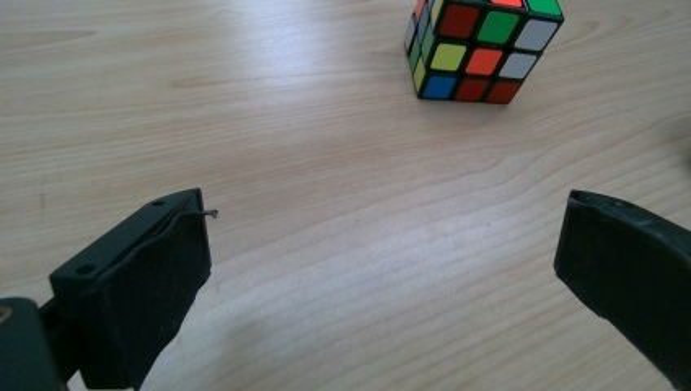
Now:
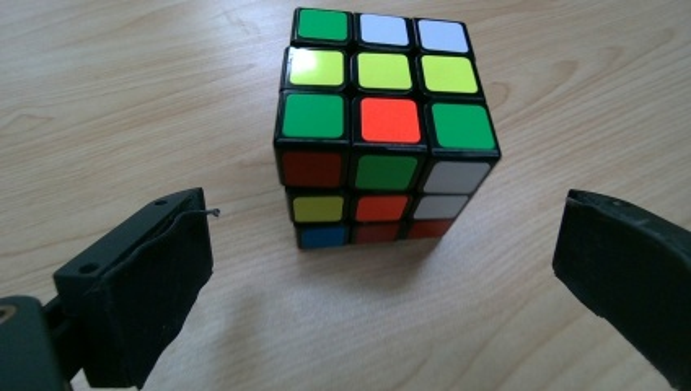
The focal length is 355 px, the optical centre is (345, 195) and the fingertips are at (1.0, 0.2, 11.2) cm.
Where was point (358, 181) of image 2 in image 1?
[480, 33]
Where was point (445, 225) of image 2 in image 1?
[515, 88]
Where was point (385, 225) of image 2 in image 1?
[479, 80]
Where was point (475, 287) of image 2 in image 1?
[529, 131]
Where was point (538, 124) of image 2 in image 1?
[568, 55]
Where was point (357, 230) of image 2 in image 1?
[461, 83]
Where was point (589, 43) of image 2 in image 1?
[607, 12]
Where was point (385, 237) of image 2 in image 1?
[475, 94]
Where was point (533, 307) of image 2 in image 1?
[566, 145]
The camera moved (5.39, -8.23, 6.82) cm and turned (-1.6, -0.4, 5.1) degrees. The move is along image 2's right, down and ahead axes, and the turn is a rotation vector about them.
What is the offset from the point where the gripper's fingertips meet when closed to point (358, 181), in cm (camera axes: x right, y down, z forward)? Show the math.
Same point in image 1: (480, 33)
Lens distortion: small
Without the rotation = (480, 33) rotated by (1.6, 0.4, -5.1) degrees = (469, 9)
Parallax in y = 9 − 181 = -172 px
Pixels from centre = 9 − 195 = -186 px
Depth = (focal length × move down − pixels from centre × move ahead) / parallax = (355 × (-8.23) − (-186) × 6.82) / (-172) = (-2921.65 − (-1268.52)) / (-172) = -1653.13 / (-172) = 9.6 cm
Right of the camera = (x − centre x) × depth / focal length = (358 − 345) × 9.6 / 355 = 0.4 cm
Down from the camera = (y − centre y) × depth / focal length = (181 − 195) × 9.6 / 355 = -0.4 cm
From the fingertips = (right, down, depth) − fingertips = (0.4, -0.4, 9.6) − (1.0, 0.2, 11.2) = (-0.6, -0.6, -1.6) cm
Would closing now pinch that exact spot? maybe
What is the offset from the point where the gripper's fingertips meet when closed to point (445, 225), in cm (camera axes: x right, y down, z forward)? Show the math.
Same point in image 1: (515, 88)
Lens distortion: small
Without the rotation = (515, 88) rotated by (1.6, 0.4, -5.1) degrees = (509, 62)
Parallax in y = 62 − 225 = -163 px
Pixels from centre = 62 − 195 = -133 px
Depth = (focal length × move down − pixels from centre × move ahead) / parallax = (355 × (-8.23) − (-133) × 6.82) / (-163) = (-2921.65 − (-907.06)) / (-163) = -2014.59 / (-163) = 12.4 cm
Right of the camera = (x − centre x) × depth / focal length = (445 − 345) × 12.4 / 355 = 3.5 cm
Down from the camera = (y − centre y) × depth / focal length = (225 − 195) × 12.4 / 355 = 1.0 cm
From the fingertips = (right, down, depth) − fingertips = (3.5, 1.0, 12.4) − (1.0, 0.2, 11.2) = (2.5, 0.8, 1.2) cm
Would closing now pinch that exact spot? maybe
